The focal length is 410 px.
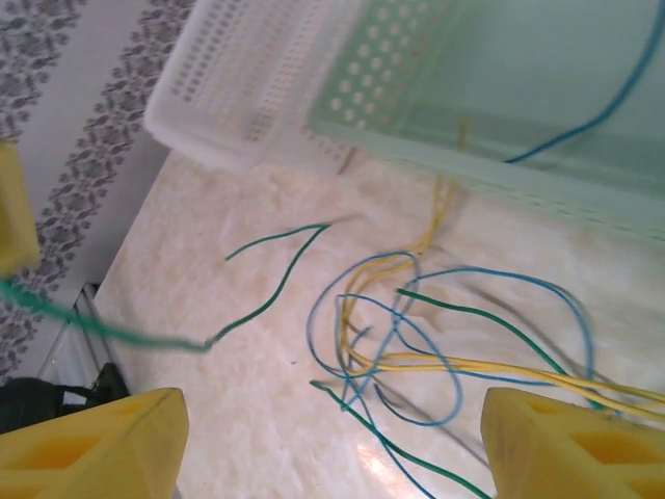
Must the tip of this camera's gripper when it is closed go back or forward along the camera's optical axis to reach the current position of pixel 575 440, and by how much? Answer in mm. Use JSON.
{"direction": "back", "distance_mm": 24}

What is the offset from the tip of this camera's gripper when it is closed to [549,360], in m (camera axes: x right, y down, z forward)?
(0.116, 0.022, 0.126)

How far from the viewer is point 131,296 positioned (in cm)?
57.0

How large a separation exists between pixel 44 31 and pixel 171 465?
66.5 centimetres

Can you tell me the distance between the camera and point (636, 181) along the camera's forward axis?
221 millimetres

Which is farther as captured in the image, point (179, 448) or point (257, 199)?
point (257, 199)

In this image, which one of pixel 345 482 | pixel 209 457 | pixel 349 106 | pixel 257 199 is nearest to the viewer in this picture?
pixel 345 482

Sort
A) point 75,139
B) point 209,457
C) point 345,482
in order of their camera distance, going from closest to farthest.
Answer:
1. point 345,482
2. point 209,457
3. point 75,139

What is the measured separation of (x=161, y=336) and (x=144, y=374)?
0.050 meters

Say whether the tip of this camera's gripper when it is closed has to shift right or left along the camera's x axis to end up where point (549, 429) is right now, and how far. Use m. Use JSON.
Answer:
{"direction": "right", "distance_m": 0.037}

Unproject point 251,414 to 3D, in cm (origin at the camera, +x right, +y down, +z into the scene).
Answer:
(-7.0, 14.0, 35.5)

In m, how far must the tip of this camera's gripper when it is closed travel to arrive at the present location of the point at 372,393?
0.206

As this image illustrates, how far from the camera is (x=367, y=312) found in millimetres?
311

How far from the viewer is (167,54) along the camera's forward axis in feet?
2.098

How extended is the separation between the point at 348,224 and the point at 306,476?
20.0cm

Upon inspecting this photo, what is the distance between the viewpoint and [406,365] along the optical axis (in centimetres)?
27.8

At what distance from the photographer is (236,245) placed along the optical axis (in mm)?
446

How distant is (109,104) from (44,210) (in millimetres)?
190

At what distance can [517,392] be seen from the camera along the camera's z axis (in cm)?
8.5

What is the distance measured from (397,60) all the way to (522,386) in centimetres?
25.0

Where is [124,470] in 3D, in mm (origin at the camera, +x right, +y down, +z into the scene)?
(-36, 37, 69)

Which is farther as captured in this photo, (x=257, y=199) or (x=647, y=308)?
(x=257, y=199)

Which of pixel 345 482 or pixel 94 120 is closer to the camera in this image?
pixel 345 482

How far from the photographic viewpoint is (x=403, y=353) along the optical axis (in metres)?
0.274

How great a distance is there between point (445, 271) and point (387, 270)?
0.153 feet

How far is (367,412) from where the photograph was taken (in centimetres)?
28.5

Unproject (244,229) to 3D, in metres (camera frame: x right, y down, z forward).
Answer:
(-0.096, -0.027, 0.445)
